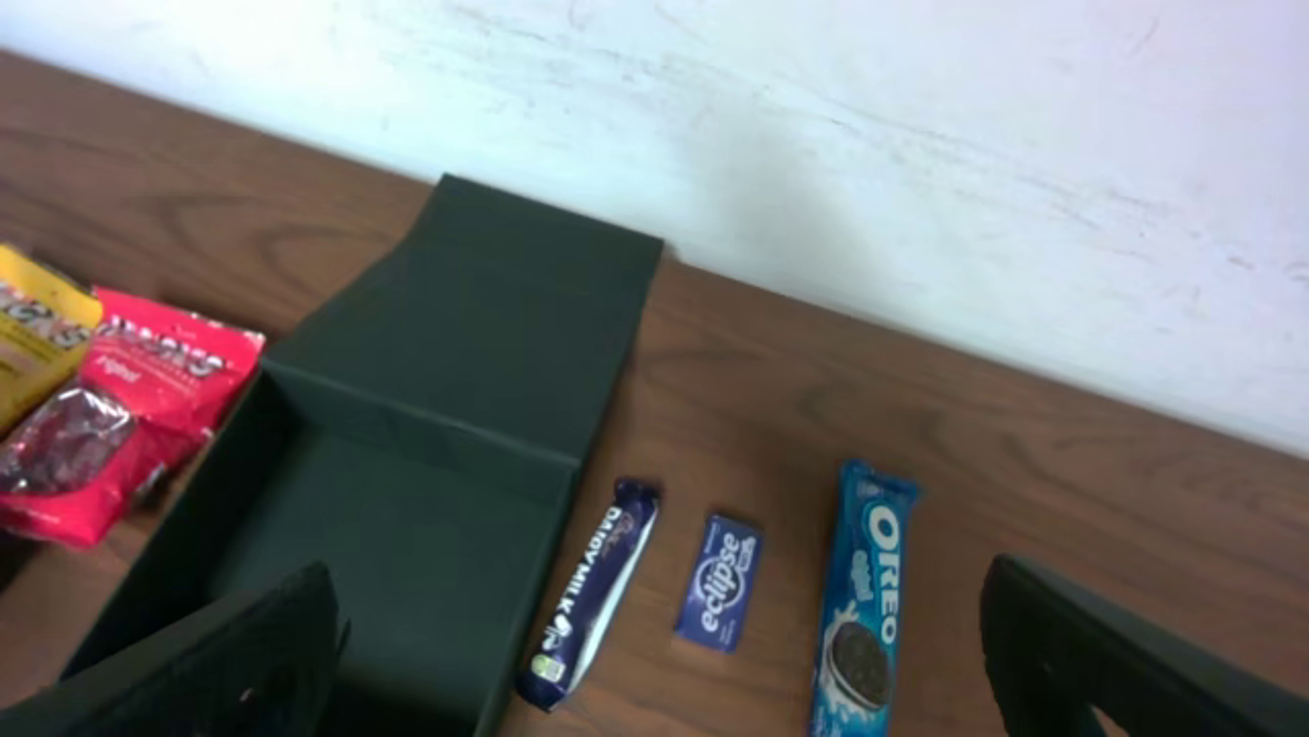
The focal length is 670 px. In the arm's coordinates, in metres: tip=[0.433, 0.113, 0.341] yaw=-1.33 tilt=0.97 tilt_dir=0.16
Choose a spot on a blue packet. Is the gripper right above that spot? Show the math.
Blue packet: pixel (855, 658)
Going straight down, the gripper lands at: (578, 722)
Offset right in the image ≈ 0.162 m
Offset up in the image ≈ 0.035 m
Image right, in the arm's axes = (cos(yaw), sin(yaw)) = (cos(-1.33), sin(-1.33)) = (0.238, -0.971)
Image up, in the arm's axes = (-sin(yaw), cos(yaw)) = (0.971, 0.238)
Move = offset right · image right + offset up · image up = 0.162 · (0.238, -0.971) + 0.035 · (0.971, 0.238) = (0.073, -0.149) m
New position = tip + move = (0.433, 0.113) + (0.073, -0.149) = (0.506, -0.036) m
Length of the move = √(0.073² + (-0.149)²) = 0.166 m
Lined up (within 0.02 m)? 0.166 ≥ 0.02, so no
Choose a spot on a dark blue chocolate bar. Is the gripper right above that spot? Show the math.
Dark blue chocolate bar: pixel (602, 574)
Going straight down, the gripper lands at: (578, 722)
Offset right in the image ≈ 0.010 m
Offset up in the image ≈ 0.082 m
Image right, in the arm's axes = (cos(yaw), sin(yaw)) = (cos(-1.33), sin(-1.33)) = (0.238, -0.971)
Image up, in the arm's axes = (-sin(yaw), cos(yaw)) = (0.971, 0.238)
Move = offset right · image right + offset up · image up = 0.010 · (0.238, -0.971) + 0.082 · (0.971, 0.238) = (0.082, 0.010) m
New position = tip + move = (0.433, 0.113) + (0.082, 0.010) = (0.515, 0.123) m
Length of the move = √(0.082² + 0.010²) = 0.083 m
Lined up (within 0.02 m)? 0.083 ≥ 0.02, so no
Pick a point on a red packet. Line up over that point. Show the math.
Red packet: pixel (129, 418)
Going straight down, the gripper lands at: (578, 722)
Offset right in the image ≈ -0.287 m
Offset up in the image ≈ 0.159 m
Image right, in the arm's axes = (cos(yaw), sin(yaw)) = (cos(-1.33), sin(-1.33)) = (0.238, -0.971)
Image up, in the arm's axes = (-sin(yaw), cos(yaw)) = (0.971, 0.238)
Move = offset right · image right + offset up · image up = -0.287 · (0.238, -0.971) + 0.159 · (0.971, 0.238) = (0.086, 0.317) m
New position = tip + move = (0.433, 0.113) + (0.086, 0.317) = (0.519, 0.430) m
Length of the move = √(0.086² + 0.317²) = 0.328 m
Lined up already (within 0.02 m)? 0.328 ≥ 0.02, so no
